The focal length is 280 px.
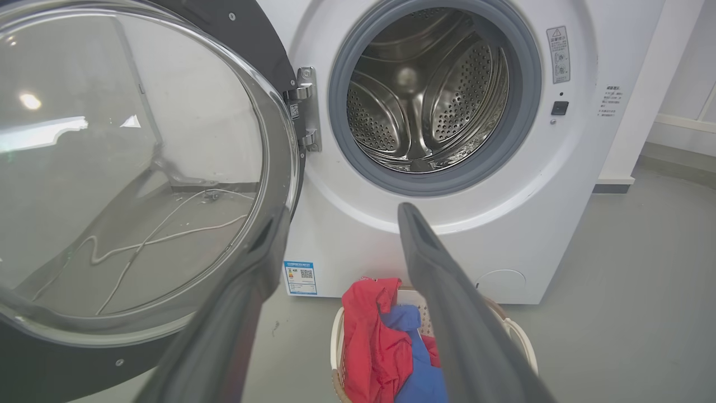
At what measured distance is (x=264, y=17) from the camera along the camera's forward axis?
0.332 m

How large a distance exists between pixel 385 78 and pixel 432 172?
391 millimetres

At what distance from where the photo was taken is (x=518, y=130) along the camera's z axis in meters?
0.462

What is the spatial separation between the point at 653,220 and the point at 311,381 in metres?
1.267

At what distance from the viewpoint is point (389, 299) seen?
516mm

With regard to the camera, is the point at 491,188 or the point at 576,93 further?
the point at 491,188

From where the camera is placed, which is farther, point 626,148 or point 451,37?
point 626,148

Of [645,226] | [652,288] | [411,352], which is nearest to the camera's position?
[411,352]

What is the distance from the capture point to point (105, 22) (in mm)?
209

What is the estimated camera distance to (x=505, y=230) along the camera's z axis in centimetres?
54.0

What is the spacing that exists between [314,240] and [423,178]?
0.263m

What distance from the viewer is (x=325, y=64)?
441mm

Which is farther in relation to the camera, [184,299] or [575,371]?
[575,371]

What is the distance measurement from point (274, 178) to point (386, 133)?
564 mm

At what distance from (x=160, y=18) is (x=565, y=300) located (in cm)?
94.0

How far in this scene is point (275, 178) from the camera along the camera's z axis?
0.364 m

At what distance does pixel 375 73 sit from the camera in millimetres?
785

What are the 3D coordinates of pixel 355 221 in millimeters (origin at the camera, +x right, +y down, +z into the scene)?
(-1, 56, 557)

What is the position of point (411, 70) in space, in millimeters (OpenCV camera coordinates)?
(159, -350, 773)

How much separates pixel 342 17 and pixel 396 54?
37.9 cm

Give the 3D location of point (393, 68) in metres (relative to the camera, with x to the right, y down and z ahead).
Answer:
(0.107, -0.356, 0.774)

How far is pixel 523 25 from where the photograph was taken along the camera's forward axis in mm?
387

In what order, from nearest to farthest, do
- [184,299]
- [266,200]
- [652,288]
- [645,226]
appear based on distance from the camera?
[184,299] → [266,200] → [652,288] → [645,226]
